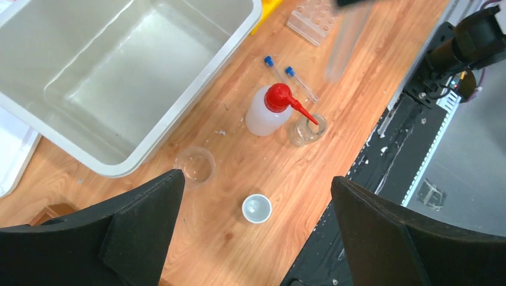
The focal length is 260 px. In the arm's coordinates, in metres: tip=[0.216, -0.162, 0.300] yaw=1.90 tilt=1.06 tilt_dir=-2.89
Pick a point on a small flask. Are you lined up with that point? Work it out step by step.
Small flask: at (306, 132)
Going straight down, the gripper lands at: (233, 187)
Gap right in the image ~ 0.108 m
Gap up in the image ~ 0.089 m
Image right, in the arm's axes = (cos(yaw), sin(yaw)) = (cos(1.90), sin(1.90)) = (-0.323, 0.946)
Image up, in the arm's axes = (-sin(yaw), cos(yaw)) = (-0.946, -0.323)
Move = gap right * image right + gap up * image up = 0.108 * (-0.323, 0.946) + 0.089 * (-0.946, -0.323) = (-0.119, 0.073) m
New position = tip + move = (0.216, -0.162) + (-0.119, 0.073) = (0.097, -0.089) m
Length of the move = sqrt((-0.119)**2 + 0.073**2) = 0.140 m
Lined up (within 0.02 m)? 0.140 >= 0.02, so no
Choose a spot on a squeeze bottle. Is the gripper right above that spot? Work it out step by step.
Squeeze bottle: at (274, 103)
Going straight down, the gripper lands at: (233, 187)
Gap right in the image ~ 0.040 m
Gap up in the image ~ 0.102 m
Image right, in the arm's axes = (cos(yaw), sin(yaw)) = (cos(1.90), sin(1.90)) = (-0.323, 0.946)
Image up, in the arm's axes = (-sin(yaw), cos(yaw)) = (-0.946, -0.323)
Move = gap right * image right + gap up * image up = 0.040 * (-0.323, 0.946) + 0.102 * (-0.946, -0.323) = (-0.109, 0.005) m
New position = tip + move = (0.216, -0.162) + (-0.109, 0.005) = (0.107, -0.157) m
Length of the move = sqrt((-0.109)**2 + 0.005**2) = 0.109 m
Lined up (within 0.02 m)? 0.109 >= 0.02, so no
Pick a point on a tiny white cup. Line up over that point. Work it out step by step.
Tiny white cup: at (257, 207)
Going straight down, the gripper lands at: (233, 187)
Gap right in the image ~ 0.037 m
Gap up in the image ~ -0.030 m
Image right, in the arm's axes = (cos(yaw), sin(yaw)) = (cos(1.90), sin(1.90)) = (-0.323, 0.946)
Image up, in the arm's axes = (-sin(yaw), cos(yaw)) = (-0.946, -0.323)
Move = gap right * image right + gap up * image up = 0.037 * (-0.323, 0.946) + (-0.030) * (-0.946, -0.323) = (0.016, 0.045) m
New position = tip + move = (0.216, -0.162) + (0.016, 0.045) = (0.232, -0.117) m
Length of the move = sqrt(0.016**2 + 0.045**2) = 0.048 m
Lined up before the move (within 0.02 m)? 0.048 >= 0.02, so no
